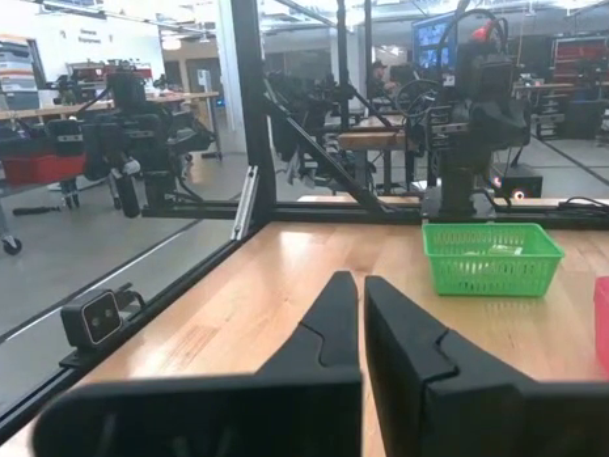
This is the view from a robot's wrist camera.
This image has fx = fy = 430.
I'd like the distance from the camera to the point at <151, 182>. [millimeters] 863 millimeters
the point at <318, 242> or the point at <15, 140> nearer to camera The point at <318, 242>
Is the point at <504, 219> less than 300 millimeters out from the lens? No
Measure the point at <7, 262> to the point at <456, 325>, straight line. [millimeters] 3113 millimeters
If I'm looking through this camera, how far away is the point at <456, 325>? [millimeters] 436 millimeters
